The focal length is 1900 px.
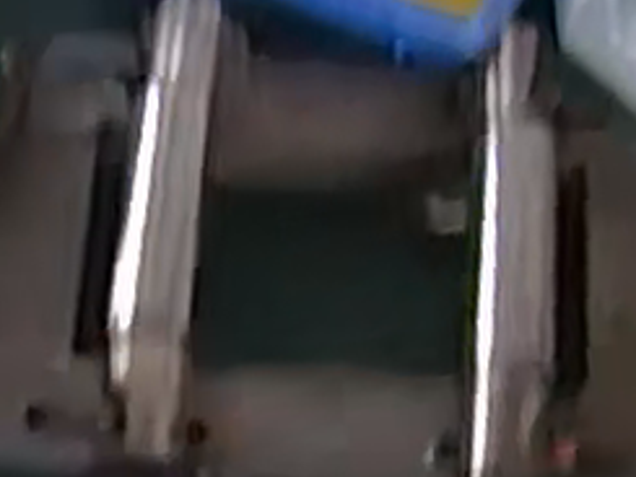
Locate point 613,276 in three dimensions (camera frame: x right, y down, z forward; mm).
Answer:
(83, 11, 532)

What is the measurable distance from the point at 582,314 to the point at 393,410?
63 millimetres

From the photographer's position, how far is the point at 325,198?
567 millimetres

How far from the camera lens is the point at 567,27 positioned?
533mm

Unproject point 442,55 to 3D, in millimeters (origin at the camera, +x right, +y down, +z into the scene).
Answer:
(36, -53, 545)

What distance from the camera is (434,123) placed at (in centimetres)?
54.8

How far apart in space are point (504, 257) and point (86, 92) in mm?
137

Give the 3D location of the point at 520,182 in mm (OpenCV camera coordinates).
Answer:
(55, -15, 515)

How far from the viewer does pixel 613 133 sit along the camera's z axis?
1.792 ft

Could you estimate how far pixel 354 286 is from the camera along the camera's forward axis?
55.9 centimetres

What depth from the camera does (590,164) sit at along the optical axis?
0.546 metres

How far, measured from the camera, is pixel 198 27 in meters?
0.535

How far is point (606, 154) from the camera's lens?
0.546 metres

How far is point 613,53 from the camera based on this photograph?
19.68 inches
